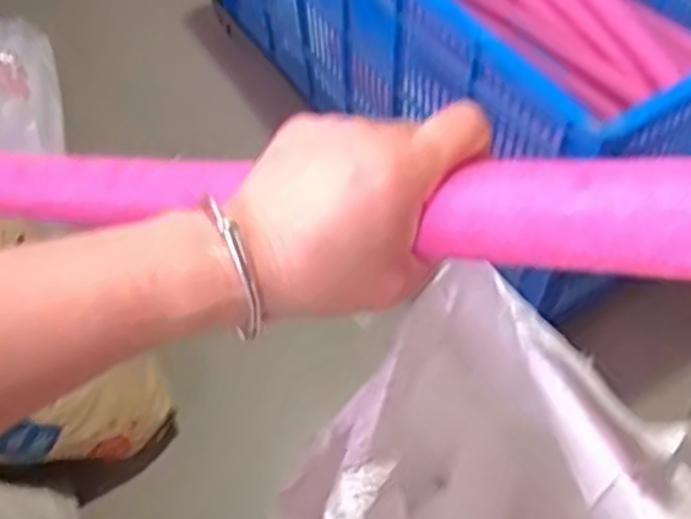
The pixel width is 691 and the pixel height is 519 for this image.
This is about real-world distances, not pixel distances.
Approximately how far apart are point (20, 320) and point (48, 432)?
85.5 centimetres

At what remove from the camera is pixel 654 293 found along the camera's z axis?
143.5cm

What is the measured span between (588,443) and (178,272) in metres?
0.202

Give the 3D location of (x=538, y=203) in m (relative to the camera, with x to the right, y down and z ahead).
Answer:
(0.074, -0.022, 0.319)

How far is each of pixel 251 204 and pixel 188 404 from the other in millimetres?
1085

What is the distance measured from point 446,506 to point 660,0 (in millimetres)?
1156

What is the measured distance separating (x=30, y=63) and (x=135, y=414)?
2.254ft

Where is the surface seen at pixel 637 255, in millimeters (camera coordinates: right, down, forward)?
(107, -2, 308)

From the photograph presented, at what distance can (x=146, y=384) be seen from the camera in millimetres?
1154

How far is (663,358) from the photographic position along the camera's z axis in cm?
143.4

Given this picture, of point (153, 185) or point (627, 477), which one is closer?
point (627, 477)

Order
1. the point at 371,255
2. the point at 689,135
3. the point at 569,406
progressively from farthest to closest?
1. the point at 689,135
2. the point at 569,406
3. the point at 371,255

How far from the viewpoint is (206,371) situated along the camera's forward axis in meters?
1.365

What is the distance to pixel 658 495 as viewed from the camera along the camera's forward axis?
1.218 feet

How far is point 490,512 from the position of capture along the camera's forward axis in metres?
0.621

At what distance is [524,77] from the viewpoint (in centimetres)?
94.6

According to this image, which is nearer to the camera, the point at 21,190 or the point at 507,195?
the point at 507,195

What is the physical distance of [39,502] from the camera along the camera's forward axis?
1.082 meters

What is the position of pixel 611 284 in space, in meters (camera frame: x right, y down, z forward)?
(0.413, 0.036, 1.309)

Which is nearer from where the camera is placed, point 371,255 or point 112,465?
point 371,255

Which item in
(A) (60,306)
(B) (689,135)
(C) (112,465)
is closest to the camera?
(A) (60,306)

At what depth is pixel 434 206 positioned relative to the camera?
342 millimetres

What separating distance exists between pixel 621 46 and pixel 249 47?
69.9cm
